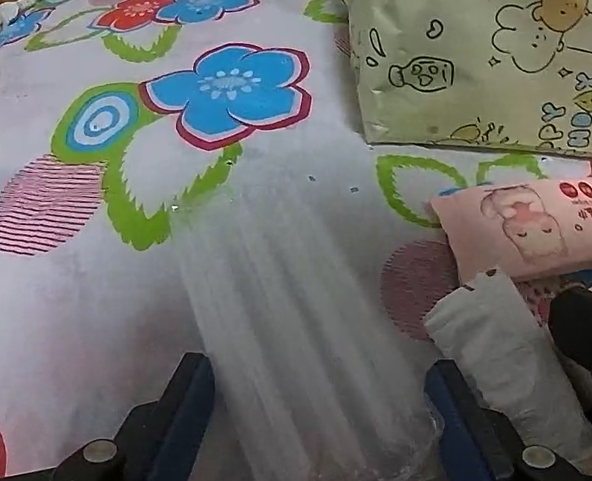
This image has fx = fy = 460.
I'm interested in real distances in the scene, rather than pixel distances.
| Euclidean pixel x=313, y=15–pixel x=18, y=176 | 8.0 inches |
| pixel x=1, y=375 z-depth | 4.9 inches |
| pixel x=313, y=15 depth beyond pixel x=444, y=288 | 5.1 inches |
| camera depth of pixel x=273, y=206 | 6.6 inches |
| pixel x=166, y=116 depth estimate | 8.0 inches |
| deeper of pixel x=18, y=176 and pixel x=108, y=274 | pixel x=18, y=176 |
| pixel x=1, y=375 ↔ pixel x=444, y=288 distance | 5.9 inches |
